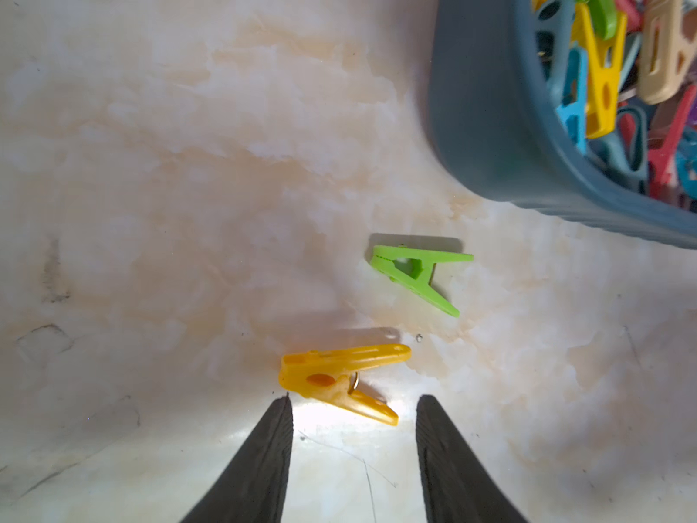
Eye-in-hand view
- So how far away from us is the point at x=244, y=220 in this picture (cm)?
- approximately 11.3 centimetres
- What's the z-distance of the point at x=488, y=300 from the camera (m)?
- approximately 0.149 metres
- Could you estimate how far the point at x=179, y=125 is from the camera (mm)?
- approximately 104 millimetres
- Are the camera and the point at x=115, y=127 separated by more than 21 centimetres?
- no
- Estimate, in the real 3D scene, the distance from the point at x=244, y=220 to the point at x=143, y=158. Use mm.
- approximately 39 millimetres
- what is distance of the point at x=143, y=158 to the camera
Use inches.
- approximately 4.0 inches
